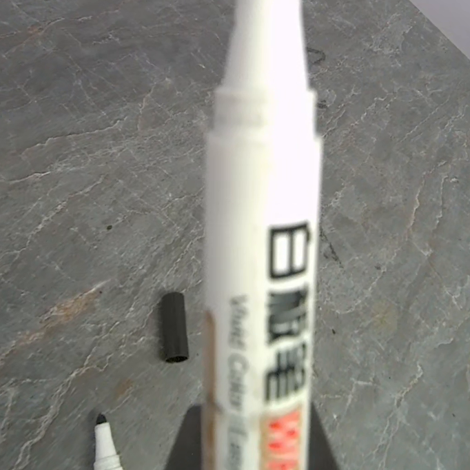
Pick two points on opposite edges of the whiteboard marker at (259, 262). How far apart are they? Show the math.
Real size ~ 1.2 cm
Edge pixels: (204, 261), (316, 264)
Size in pixels = sqrt((316 - 204)**2 + (264 - 261)**2) = 112 px
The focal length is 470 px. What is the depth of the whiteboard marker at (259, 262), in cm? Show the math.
Depth = focal length * real size / size in pixels = 470 * 1.2 / 112 = 5.0 cm
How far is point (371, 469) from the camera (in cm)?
26.1
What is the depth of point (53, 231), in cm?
27.7
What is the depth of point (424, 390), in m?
0.30
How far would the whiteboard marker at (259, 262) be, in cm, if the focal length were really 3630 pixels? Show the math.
Depth = focal length * real size / size in pixels = 3630 * 1.2 / 112 = 38.9 cm
